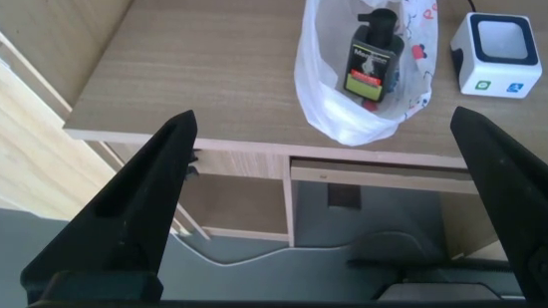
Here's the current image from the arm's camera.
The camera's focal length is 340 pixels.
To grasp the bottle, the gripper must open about 59 millimeters.
